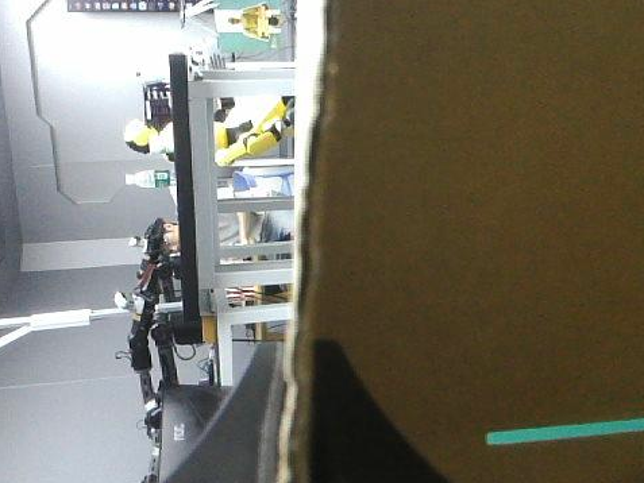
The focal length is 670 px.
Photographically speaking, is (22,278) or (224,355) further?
(22,278)

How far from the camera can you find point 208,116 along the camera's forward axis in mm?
1921

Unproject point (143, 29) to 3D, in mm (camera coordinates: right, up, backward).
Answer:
(-1384, 1655, -5087)

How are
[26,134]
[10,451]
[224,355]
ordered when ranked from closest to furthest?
1. [224,355]
2. [10,451]
3. [26,134]

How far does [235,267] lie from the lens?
2.185 m

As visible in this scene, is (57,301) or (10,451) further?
(57,301)

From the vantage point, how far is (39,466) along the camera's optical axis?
3682 mm

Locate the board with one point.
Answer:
[515, 194]

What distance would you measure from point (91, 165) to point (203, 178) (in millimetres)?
3745

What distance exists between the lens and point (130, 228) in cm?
562.4

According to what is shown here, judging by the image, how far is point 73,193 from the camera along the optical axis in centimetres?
540.6

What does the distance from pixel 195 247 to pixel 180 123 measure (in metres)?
0.387

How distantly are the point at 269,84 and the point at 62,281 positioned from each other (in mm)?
4090

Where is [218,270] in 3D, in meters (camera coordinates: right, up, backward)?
(-0.332, -0.093, -2.119)

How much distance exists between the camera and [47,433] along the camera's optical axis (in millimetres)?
3877

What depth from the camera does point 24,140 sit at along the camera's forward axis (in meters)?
5.174

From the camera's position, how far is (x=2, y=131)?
5049mm

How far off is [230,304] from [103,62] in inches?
140.08
